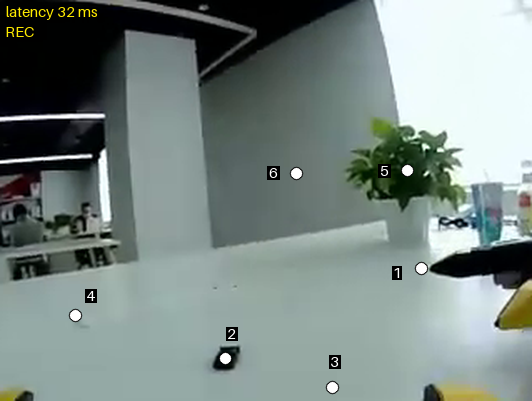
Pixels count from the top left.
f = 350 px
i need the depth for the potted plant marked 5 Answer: Estimated at 36.6 inches.
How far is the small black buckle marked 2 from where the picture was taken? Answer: It's 11.8 inches away.
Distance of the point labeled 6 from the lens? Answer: That's 122.6 inches.
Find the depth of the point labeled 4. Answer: 18.5 inches or so.
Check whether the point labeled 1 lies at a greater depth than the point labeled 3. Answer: yes
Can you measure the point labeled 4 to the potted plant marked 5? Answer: Just about 34.3 inches.
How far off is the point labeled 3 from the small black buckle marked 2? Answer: Somewhere around 4.2 inches.
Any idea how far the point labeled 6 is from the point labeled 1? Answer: I'd say 99.1 inches.
